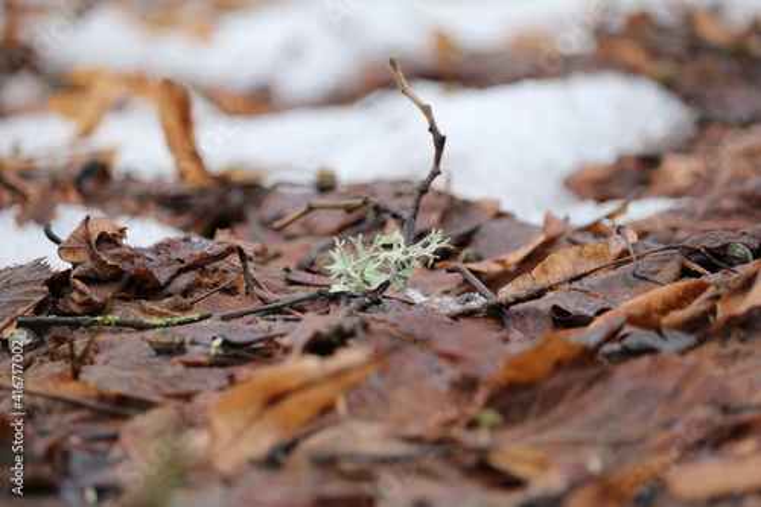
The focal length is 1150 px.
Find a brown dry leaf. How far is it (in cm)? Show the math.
Pixel: (280, 404)
Edges: (210, 448), (366, 352)
Size in pixels = √((366 − 210)² + (448 − 352)²) = 183 px
Physical size ≈ 5.7 cm
Distance from the camera = focal length × physical size ÷ size in pixels = 1150 × 5.7 ÷ 183 = 35.8 cm
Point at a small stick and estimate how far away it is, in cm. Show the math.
Pixel: (437, 154)
Edges: (394, 58), (414, 241)
Size in pixels = √((414 − 394)² + (241 − 58)²) = 184 px
Physical size ≈ 8.0 cm
Distance from the camera = focal length × physical size ÷ size in pixels = 1150 × 8.0 ÷ 184 = 50.0 cm
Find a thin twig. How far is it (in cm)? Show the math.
Pixel: (110, 322)
Edges: (19, 322), (210, 315)
Size in pixels = √((210 − 19)² + (322 − 315)²) = 191 px
Physical size ≈ 7.3 cm
Distance from the camera = focal length × physical size ÷ size in pixels = 1150 × 7.3 ÷ 191 = 44.0 cm
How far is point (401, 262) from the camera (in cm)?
46.6
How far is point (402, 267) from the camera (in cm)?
47.2
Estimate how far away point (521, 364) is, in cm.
36.6
